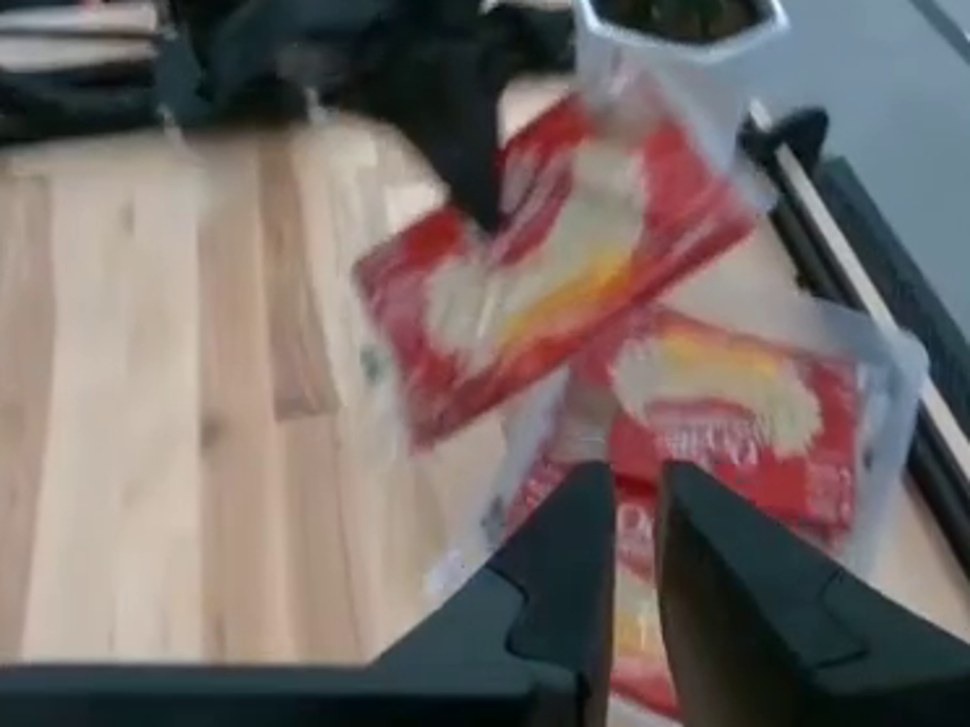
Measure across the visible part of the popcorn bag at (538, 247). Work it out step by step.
True size ≈ 15.3 cm
Endpoints: (384, 355), (689, 142)
Apparent size = √((689 − 384)² + (355 − 142)²) = 372 px
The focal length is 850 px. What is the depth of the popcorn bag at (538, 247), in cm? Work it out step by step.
Distance from the camera = focal length × true size / apparent size = 850 × 15.3 / 372 = 35.0 cm
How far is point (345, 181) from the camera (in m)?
0.63
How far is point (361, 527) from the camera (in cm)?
46.7
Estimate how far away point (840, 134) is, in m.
2.25
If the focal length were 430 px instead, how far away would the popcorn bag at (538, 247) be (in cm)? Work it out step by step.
Distance from the camera = focal length × true size / apparent size = 430 × 15.3 / 372 = 17.7 cm
